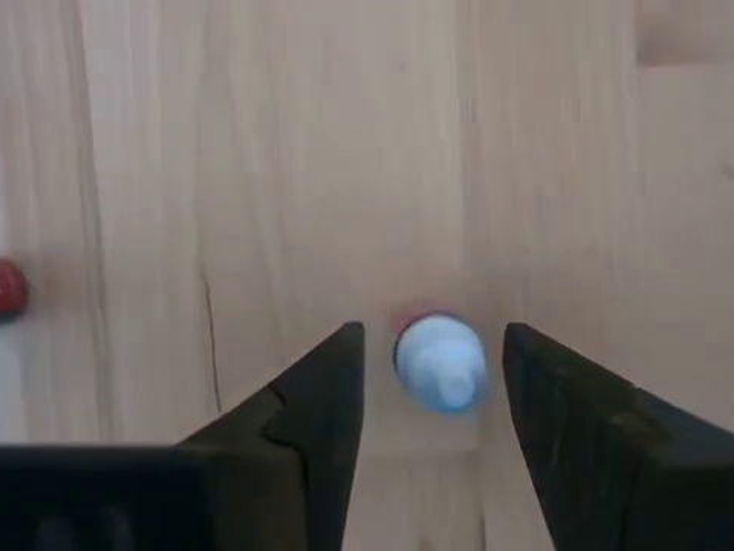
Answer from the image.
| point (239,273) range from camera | 12.1 cm |
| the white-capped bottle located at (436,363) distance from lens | 10.2 cm |
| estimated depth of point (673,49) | 11.9 cm |
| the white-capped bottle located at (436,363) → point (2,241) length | 10.7 cm |
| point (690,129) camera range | 11.9 cm |
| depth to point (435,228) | 12.0 cm |
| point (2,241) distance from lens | 12.1 cm |
